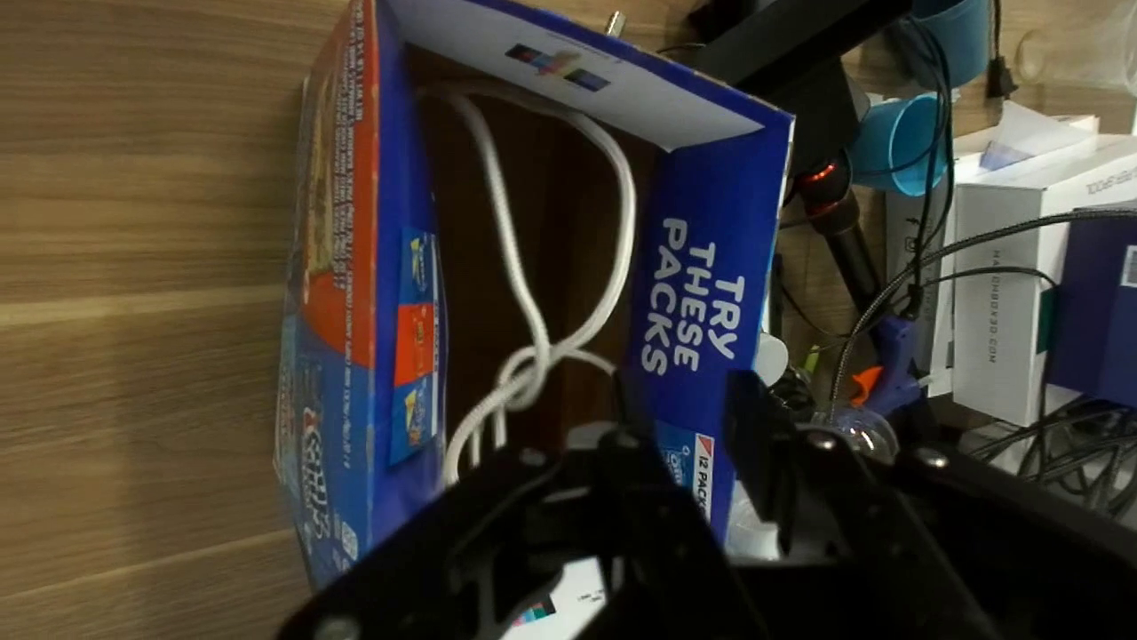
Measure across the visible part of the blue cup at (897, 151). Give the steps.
Real size ~ 6.7 cm
Endpoints: (892, 190), (905, 101)
Size in pixels = sqrt((905 - 892)**2 + (190 - 101)**2) = 90 px
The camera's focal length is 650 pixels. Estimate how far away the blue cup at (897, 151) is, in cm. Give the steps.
Depth = focal length * real size / size in pixels = 650 * 6.7 / 90 = 48.4 cm
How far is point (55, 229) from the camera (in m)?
0.340
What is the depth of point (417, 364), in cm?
23.1
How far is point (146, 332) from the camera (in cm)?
37.0
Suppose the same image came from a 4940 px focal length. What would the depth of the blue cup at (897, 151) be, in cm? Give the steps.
Depth = focal length * real size / size in pixels = 4940 * 6.7 / 90 = 367.8 cm
